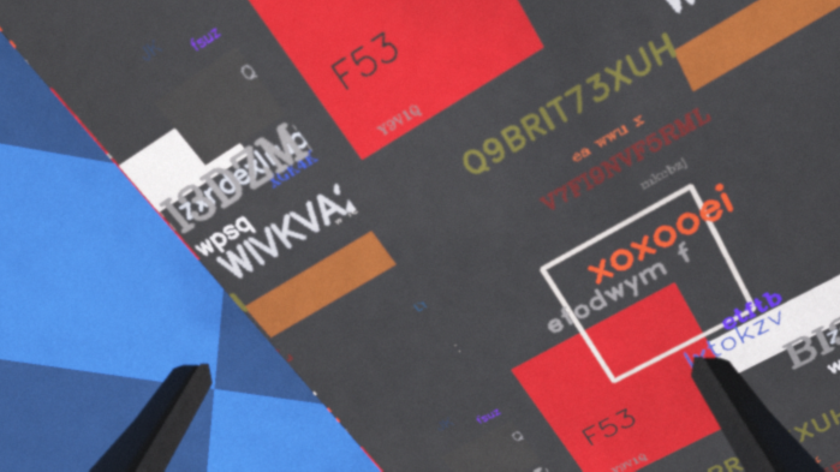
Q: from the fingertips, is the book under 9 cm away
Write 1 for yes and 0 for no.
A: 1
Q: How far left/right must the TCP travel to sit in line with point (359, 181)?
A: 1.7 cm to the left, roughly.
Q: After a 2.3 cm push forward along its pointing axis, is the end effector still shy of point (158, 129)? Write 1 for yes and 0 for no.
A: 0
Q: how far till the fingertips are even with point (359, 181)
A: Estimated 1.3 cm.
